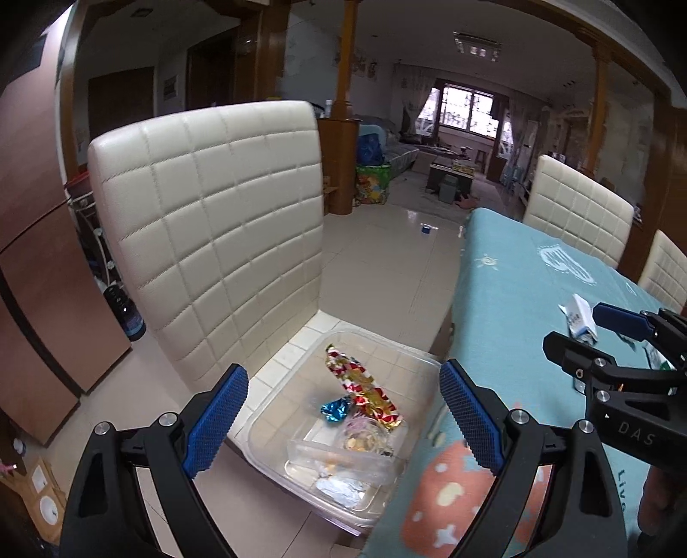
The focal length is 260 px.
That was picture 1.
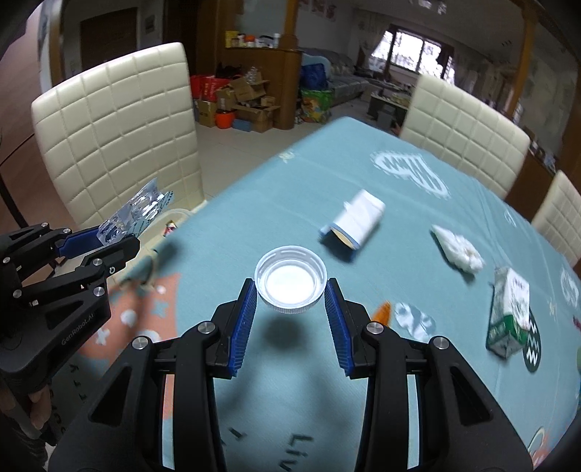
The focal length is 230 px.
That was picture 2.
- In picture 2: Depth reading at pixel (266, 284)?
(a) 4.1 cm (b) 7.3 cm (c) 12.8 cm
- (c)
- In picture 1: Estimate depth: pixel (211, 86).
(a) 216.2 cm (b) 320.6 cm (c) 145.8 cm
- (a)
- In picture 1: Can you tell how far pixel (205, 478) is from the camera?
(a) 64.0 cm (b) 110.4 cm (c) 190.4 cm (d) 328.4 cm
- (a)
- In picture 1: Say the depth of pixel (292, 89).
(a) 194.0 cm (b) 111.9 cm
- (a)
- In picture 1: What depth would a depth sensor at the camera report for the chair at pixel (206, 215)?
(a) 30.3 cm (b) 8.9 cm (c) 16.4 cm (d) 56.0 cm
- (a)
